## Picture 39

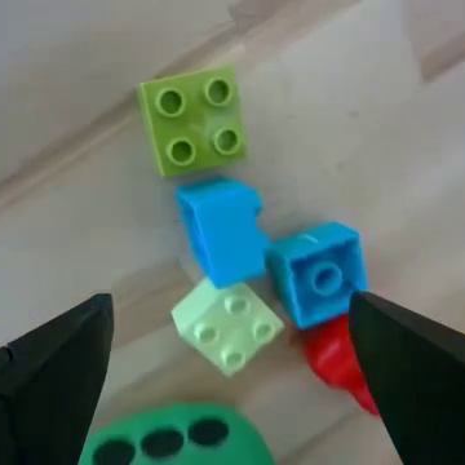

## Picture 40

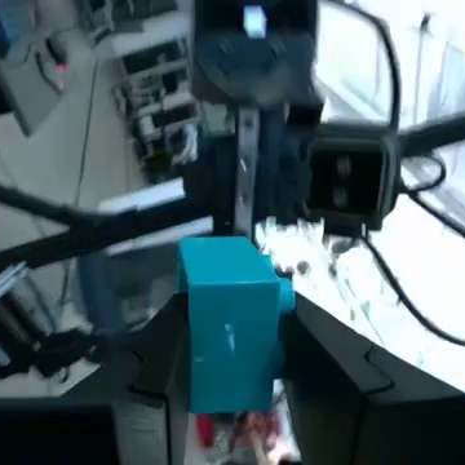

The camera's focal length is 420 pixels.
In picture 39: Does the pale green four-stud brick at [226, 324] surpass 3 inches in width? No
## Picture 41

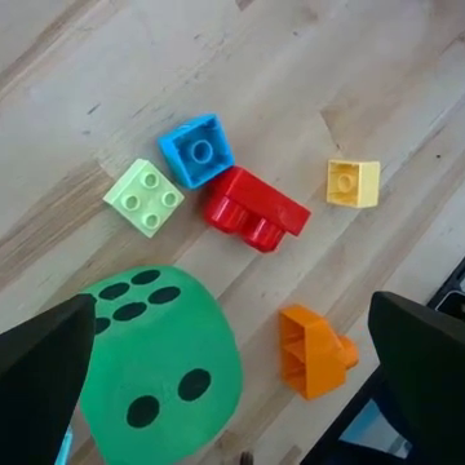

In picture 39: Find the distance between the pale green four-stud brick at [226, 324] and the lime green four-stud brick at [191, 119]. They're about 3.1 inches apart.
